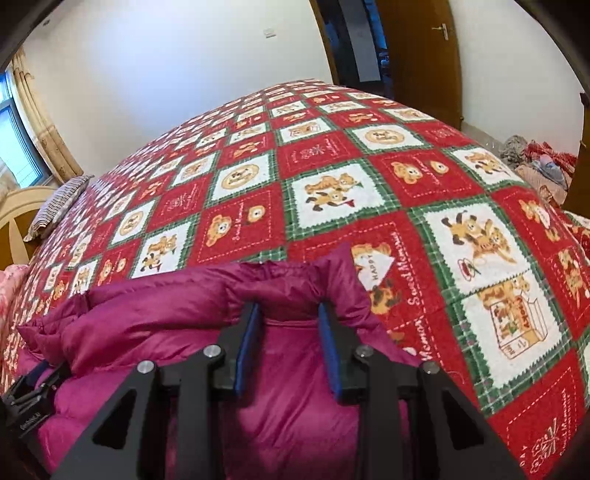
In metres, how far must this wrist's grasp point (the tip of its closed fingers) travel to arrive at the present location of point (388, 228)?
0.093

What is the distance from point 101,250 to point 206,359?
0.356 meters

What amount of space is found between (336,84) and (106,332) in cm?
236.0

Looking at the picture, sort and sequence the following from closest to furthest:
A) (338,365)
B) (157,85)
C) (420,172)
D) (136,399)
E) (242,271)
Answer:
(136,399) → (338,365) → (242,271) → (420,172) → (157,85)

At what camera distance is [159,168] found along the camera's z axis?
0.456m

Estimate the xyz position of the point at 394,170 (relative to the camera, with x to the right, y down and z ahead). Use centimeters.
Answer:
(10.6, -8.2, 19.9)

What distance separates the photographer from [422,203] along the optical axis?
0.160 metres

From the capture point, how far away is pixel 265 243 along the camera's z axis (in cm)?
18.0

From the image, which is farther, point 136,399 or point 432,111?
point 432,111

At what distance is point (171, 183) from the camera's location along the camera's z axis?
348 mm

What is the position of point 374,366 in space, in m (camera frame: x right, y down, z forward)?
(0.030, 0.039, 0.067)

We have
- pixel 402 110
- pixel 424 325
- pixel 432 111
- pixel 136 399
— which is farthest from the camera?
pixel 432 111

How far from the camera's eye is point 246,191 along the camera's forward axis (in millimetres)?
244

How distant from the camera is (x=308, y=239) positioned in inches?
6.62

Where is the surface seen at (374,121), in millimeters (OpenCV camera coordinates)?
(136, -206, 296)

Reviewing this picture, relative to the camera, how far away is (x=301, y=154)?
26.8cm

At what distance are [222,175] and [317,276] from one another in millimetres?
236

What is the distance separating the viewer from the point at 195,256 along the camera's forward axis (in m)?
0.198

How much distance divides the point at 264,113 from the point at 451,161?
0.457m

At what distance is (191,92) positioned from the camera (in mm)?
1506

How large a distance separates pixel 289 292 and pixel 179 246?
15.2cm

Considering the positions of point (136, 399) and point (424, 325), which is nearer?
point (136, 399)

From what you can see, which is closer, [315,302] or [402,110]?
[315,302]

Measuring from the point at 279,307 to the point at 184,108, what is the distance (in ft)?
7.182

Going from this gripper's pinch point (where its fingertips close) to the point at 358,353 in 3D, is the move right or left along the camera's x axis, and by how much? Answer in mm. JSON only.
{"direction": "right", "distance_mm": 25}

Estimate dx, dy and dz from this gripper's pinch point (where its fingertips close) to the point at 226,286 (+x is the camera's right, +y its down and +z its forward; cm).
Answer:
(-3.8, -1.6, 0.2)

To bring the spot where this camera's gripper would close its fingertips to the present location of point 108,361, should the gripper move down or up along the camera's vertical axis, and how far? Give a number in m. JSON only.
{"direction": "down", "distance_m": 0.044}
